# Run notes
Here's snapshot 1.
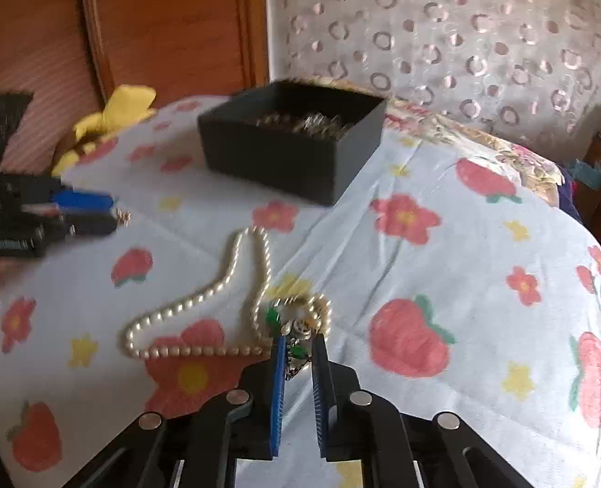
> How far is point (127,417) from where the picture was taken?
4.1 inches
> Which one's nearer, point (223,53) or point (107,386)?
Point (107,386)
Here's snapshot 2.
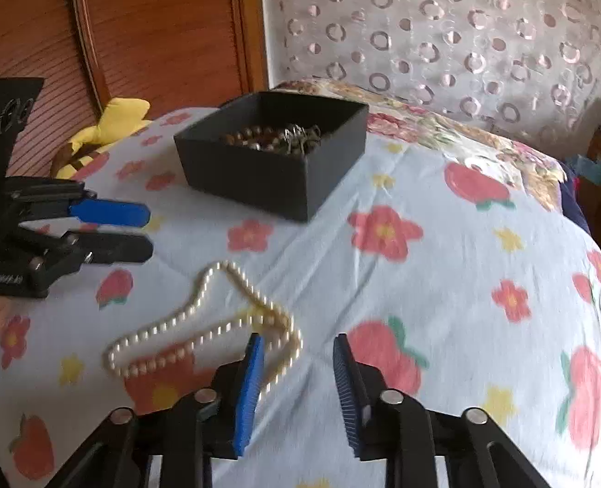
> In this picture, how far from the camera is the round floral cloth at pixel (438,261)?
7.0 inches
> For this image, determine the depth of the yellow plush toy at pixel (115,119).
21.7 inches
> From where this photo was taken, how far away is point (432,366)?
5.1 inches
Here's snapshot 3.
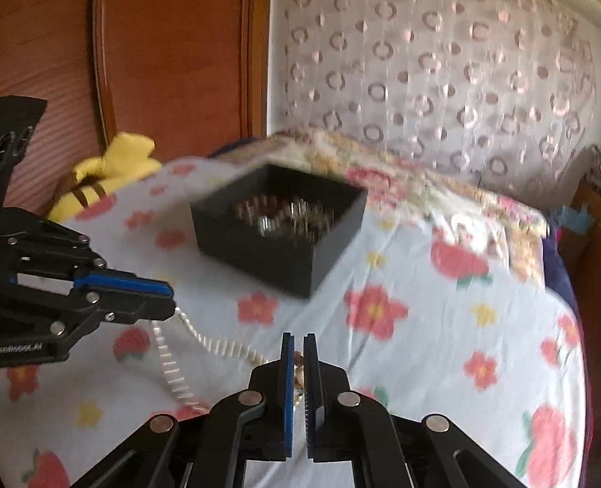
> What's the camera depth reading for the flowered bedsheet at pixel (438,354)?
7.6 inches
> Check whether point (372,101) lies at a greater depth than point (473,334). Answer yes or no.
Yes
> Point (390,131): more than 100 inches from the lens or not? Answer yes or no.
No
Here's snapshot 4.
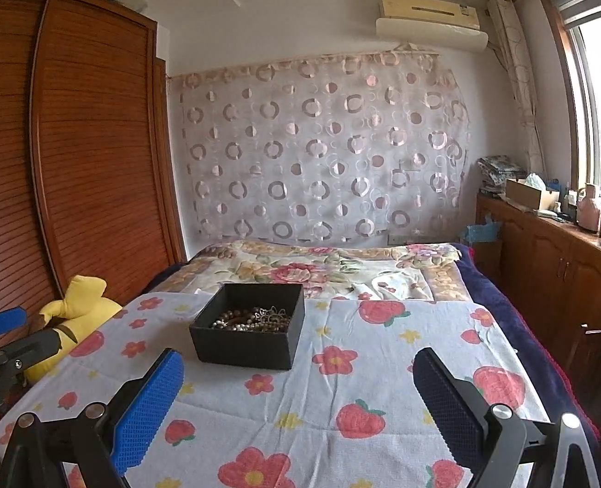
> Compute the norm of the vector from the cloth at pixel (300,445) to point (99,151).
46.4 inches
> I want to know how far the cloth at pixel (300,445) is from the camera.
8.3 inches
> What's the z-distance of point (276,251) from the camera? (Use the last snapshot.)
59.4 inches
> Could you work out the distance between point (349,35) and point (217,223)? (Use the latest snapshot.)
74.8 inches
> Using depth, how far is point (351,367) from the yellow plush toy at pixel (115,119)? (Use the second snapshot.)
29.8 inches
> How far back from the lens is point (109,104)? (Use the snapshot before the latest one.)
26.0 inches
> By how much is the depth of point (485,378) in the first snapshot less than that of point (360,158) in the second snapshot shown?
6.1 inches
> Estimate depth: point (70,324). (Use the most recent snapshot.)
22.2 inches
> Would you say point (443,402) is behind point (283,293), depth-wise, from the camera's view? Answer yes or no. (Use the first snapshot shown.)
No
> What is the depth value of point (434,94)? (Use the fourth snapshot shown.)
69.2 inches
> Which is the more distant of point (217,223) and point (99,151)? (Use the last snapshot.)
Point (217,223)
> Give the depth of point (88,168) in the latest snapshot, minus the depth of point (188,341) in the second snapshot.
26.7 inches
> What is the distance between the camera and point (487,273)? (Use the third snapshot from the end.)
6.7 inches
